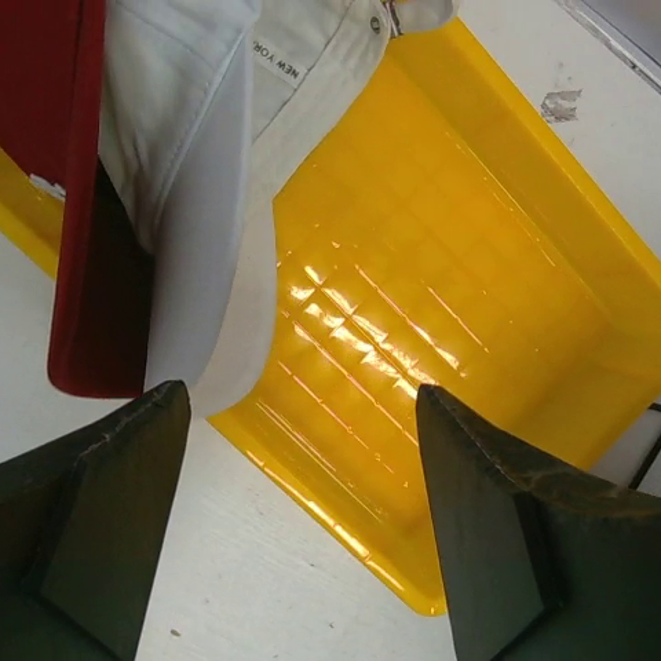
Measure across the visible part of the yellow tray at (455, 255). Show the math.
Actual size ~ 24.4 cm
Edge pixels: (275, 480), (577, 164)
Size in the image = sqrt((577 - 275)**2 + (480 - 164)**2) = 437 px
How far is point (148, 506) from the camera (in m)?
0.117
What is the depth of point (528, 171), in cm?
32.8
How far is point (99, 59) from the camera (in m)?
0.160
